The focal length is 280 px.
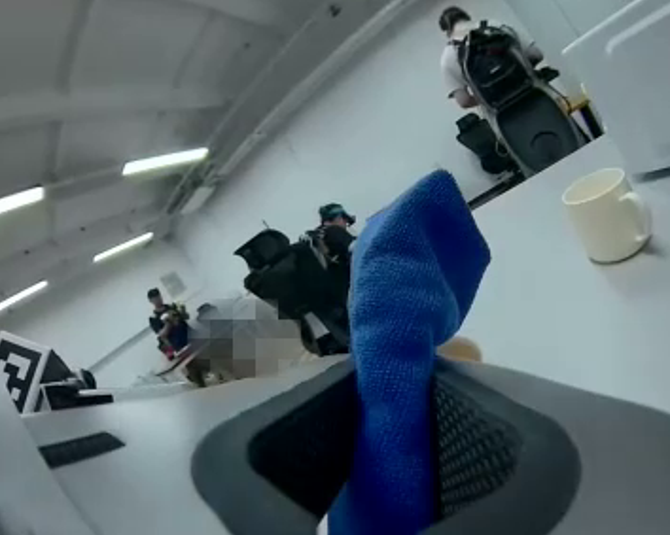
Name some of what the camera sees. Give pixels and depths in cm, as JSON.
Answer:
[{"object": "cloth", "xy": [405, 329], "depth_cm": 9.6}]

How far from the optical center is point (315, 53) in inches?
123.45

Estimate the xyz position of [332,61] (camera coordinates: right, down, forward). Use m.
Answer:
(-0.129, -2.581, 3.086)

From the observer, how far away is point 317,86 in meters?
3.564

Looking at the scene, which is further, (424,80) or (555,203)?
(424,80)

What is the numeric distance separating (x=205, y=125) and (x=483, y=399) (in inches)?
202.30

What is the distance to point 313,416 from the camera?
84 millimetres

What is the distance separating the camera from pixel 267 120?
149.78 inches

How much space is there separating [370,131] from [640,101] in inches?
145.96

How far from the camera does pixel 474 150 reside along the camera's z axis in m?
2.765

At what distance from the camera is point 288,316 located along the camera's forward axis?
1711 millimetres

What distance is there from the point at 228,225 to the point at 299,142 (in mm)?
2311

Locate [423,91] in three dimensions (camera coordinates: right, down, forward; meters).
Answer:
(1.043, -2.177, 3.017)

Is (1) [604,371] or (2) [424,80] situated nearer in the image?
(1) [604,371]

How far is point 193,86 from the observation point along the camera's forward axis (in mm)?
3293

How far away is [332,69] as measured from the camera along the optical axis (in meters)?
3.277

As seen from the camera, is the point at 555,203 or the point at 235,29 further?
the point at 235,29

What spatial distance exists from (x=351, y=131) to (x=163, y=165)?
2453mm
